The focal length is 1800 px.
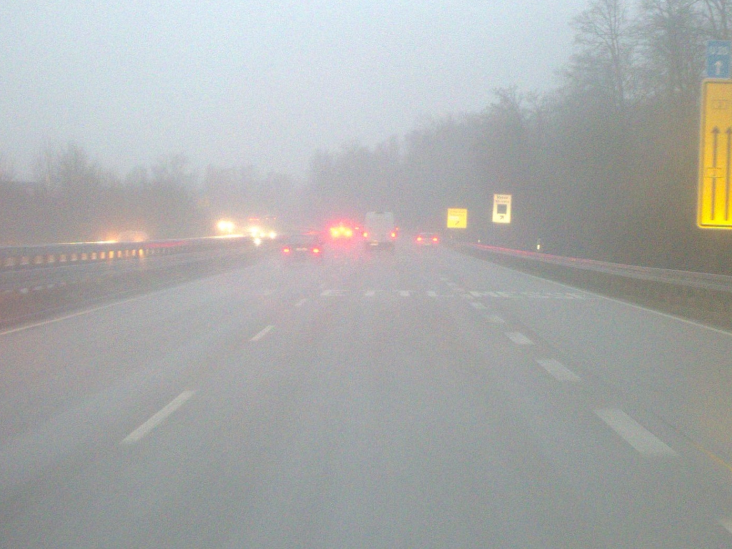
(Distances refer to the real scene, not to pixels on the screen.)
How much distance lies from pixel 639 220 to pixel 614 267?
1241 millimetres

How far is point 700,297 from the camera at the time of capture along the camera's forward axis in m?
42.4

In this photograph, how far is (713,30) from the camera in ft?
138

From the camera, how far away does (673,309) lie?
42358mm

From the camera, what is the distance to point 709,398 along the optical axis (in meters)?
42.2

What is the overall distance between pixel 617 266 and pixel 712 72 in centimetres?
506

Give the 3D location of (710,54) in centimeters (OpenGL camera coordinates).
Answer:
(809, 512, -4208)

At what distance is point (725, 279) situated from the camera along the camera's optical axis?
4225 centimetres

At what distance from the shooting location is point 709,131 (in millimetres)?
42197

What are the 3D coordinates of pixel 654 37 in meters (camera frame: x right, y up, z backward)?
(6.80, 5.56, -42.26)

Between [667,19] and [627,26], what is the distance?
0.96 meters

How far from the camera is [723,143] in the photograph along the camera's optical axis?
4212 centimetres

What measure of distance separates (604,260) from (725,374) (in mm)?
3883

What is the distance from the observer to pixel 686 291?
42.4 meters

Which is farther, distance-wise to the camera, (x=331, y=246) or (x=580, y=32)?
(x=331, y=246)

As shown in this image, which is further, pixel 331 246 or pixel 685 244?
pixel 331 246

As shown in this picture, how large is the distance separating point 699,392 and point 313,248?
33933mm

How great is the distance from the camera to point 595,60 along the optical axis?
42.6 m

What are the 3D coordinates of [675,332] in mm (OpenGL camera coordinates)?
(7278, -1354, -42272)

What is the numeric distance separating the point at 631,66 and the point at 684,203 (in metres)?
3.44
